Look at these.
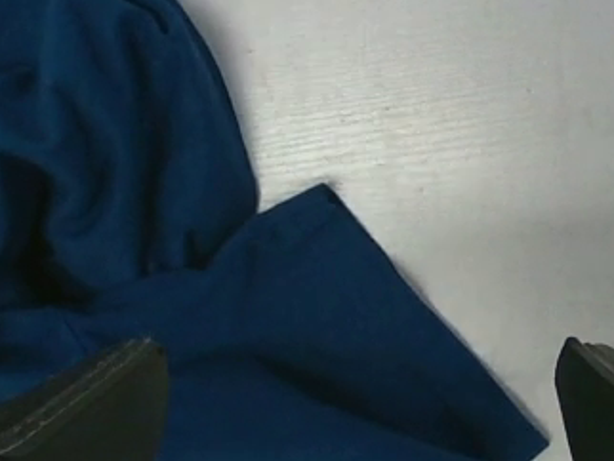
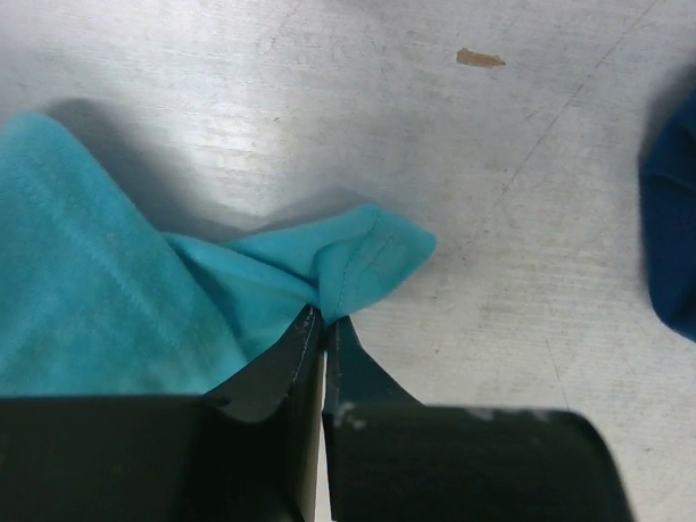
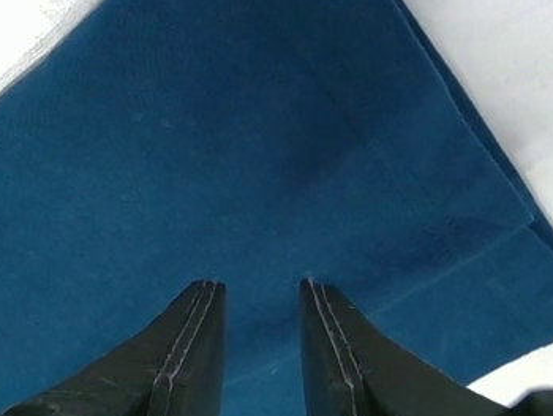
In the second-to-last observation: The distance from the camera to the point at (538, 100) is 119 mm.
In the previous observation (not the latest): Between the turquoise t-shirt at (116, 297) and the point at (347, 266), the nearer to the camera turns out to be the turquoise t-shirt at (116, 297).
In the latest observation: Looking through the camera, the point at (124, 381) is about 83 mm away.
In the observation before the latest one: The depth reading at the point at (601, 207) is 137 mm.
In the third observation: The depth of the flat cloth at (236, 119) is 168 mm.
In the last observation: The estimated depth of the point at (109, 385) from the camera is 82 mm.
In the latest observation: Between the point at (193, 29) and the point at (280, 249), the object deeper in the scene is the point at (280, 249).
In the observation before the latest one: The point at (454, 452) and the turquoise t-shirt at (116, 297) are 114 mm apart.
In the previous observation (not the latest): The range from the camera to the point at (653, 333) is 164 mm.
